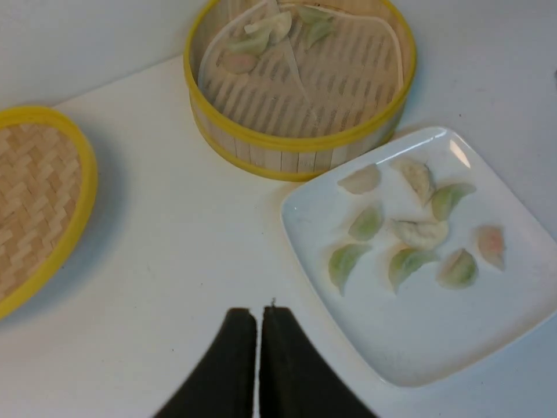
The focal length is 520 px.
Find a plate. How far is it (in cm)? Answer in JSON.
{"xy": [453, 331], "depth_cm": 48.6}
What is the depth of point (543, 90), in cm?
63.2
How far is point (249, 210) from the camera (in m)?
0.565
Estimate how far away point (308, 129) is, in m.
0.573
